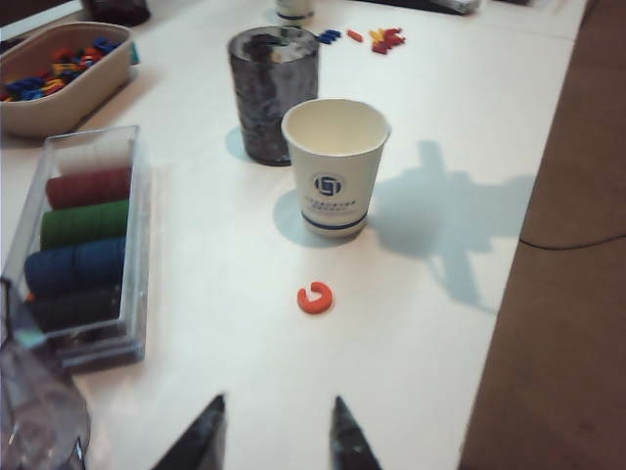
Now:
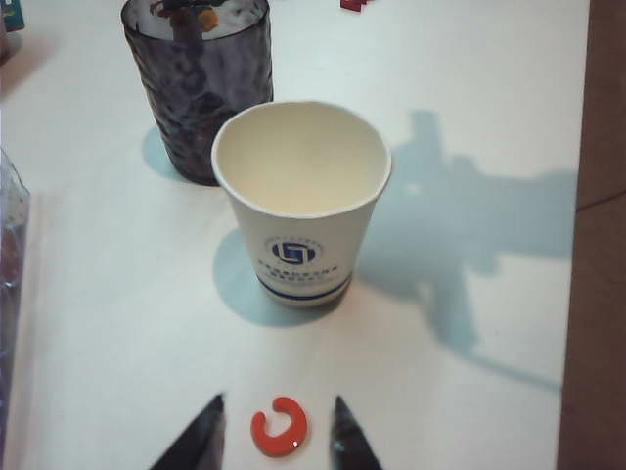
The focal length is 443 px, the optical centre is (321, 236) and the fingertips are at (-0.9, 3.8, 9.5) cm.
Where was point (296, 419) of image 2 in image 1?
[325, 294]
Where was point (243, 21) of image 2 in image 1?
[301, 54]
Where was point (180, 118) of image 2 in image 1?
[257, 116]
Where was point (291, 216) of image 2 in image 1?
[328, 155]
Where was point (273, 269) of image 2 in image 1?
[314, 202]
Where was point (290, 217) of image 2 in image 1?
[326, 156]
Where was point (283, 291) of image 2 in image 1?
[319, 221]
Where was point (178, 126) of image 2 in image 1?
[255, 122]
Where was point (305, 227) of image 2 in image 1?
[335, 164]
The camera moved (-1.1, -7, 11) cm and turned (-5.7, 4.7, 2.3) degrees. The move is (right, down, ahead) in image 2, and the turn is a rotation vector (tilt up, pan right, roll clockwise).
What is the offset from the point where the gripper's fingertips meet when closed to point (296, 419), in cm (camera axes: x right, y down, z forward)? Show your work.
Match in image 1: (325, 294)
Lens distortion: small
Without the rotation = (325, 294) rotated by (5.7, -4.7, -2.3) degrees = (290, 250)
Shift in y = 250 - 419 = -169 px
Pixels from centre = 250 - 236 = 14 px
Depth = (focal length · move down - pixels from centre · move ahead) / shift = (443 · (-7) - 14 · 11) / (-169) = (-3101 - 154) / (-169) = -3255 / (-169) = 19.3 cm
Right of the camera = (x - centre x) · depth / focal length = (296 - 321) · 19.3 / 443 = -1.1 cm
Down from the camera = (y - centre y) · depth / focal length = (419 - 236) · 19.3 / 443 = 8.0 cm
Offset = (right, down, depth) - fingertips = (-1.1, 8.0, 19.3) - (-0.9, 3.8, 9.5) = (-0.2, 4.2, 9.8) cm
Between the fingers? no
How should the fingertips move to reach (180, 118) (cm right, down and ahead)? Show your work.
Match in image 1: (257, 116)
Lens distortion: small
Without the rotation = (257, 116) rotated by (5.7, -4.7, -2.3) degrees = (211, 68)
Shift in y = 68 - 118 = -50 px
Pixels from centre = 68 - 236 = -168 px
Depth = (focal length · move down - pixels from centre · move ahead) / shift = (443 · (-7) - (-168) · 11) / (-50) = (-3101 - (-1848)) / (-50) = -1253 / (-50) = 25.1 cm
Right of the camera = (x - centre x) · depth / focal length = (180 - 321) · 25.1 / 443 = -8.0 cm
Down from the camera = (y - centre y) · depth / focal length = (118 - 236) · 25.1 / 443 = -6.7 cm
Offset = (right, down, depth) - fingertips = (-8.0, -6.7, 25.1) - (-0.9, 3.8, 9.5) = (-7.1, -10.5, 15.6) cm
Between the fingers? no
